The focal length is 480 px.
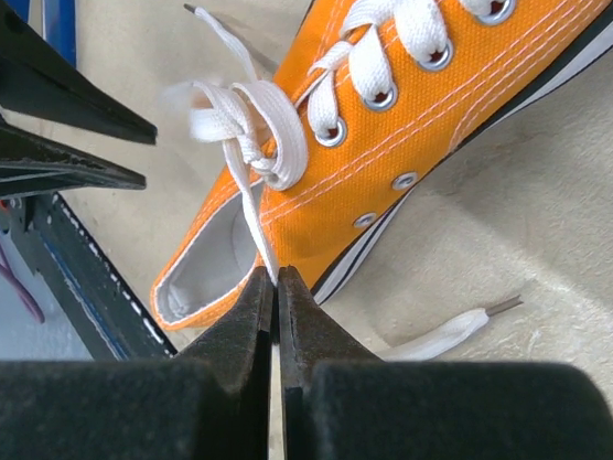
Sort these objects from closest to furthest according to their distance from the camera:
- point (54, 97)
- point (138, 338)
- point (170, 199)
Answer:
point (54, 97), point (170, 199), point (138, 338)

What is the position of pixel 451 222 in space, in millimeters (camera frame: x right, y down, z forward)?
(54, -3, 182)

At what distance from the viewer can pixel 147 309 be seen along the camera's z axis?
0.36 meters

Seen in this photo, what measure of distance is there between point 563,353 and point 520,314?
0.02 metres

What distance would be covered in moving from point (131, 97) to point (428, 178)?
0.21 m

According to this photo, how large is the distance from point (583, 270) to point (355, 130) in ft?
0.29

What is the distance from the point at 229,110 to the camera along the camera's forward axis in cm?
14.0

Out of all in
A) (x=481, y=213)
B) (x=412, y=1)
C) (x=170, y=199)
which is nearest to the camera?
(x=412, y=1)

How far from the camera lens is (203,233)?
189 mm

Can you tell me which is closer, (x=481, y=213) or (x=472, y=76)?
(x=472, y=76)

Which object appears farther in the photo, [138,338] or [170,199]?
[138,338]

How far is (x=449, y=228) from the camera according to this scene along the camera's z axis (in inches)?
7.22

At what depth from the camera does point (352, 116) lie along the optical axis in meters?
0.13

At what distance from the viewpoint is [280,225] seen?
15.0cm

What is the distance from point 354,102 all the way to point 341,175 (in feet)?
0.07

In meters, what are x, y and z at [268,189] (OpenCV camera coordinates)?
(-0.012, -0.013, 0.148)

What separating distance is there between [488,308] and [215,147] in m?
0.16

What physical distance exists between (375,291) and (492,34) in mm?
124

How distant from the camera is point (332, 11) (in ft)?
0.49

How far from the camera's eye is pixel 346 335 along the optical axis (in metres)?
0.09

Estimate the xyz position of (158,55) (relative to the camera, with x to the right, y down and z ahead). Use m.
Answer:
(-0.088, -0.103, 0.277)

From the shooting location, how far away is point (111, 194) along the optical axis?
1.171 ft

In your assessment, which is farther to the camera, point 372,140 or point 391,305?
point 391,305
